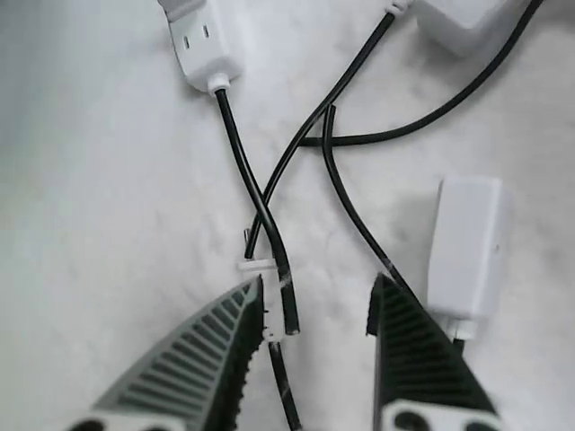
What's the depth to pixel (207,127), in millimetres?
214 millimetres.
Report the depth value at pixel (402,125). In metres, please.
0.177 metres.
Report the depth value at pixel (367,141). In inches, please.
7.0 inches.
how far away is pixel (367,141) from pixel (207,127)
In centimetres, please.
8.6 centimetres.
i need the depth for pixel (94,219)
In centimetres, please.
23.7 centimetres.
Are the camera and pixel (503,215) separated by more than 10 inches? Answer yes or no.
No.
